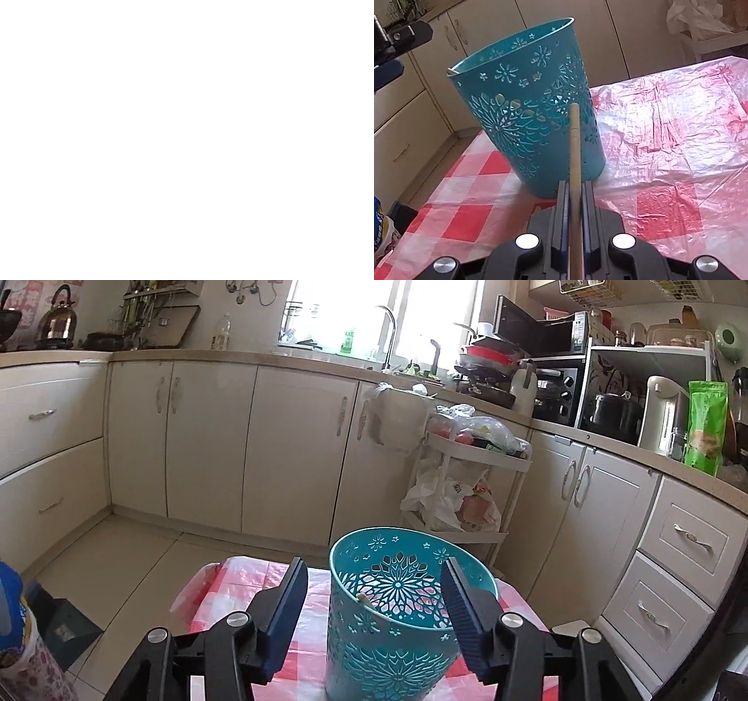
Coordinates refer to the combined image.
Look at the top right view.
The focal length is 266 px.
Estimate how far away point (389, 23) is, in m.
1.56
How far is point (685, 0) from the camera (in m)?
0.70
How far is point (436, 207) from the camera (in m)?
0.32
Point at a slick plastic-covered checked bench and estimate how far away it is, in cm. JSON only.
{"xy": [725, 181], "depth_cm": 20.8}
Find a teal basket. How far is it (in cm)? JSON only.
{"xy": [531, 112], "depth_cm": 21.4}
